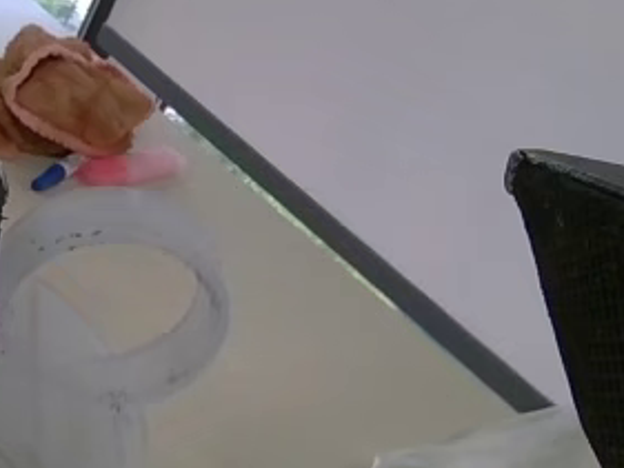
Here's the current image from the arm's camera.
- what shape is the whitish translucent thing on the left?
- a round ring
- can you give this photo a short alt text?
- tilted view of a pale surface with a few items on it
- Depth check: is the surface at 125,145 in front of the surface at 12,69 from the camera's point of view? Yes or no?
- no
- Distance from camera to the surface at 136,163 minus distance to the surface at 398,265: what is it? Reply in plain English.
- Just about -140 mm.
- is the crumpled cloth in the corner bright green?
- no, the cloth is a brownish tan colour.
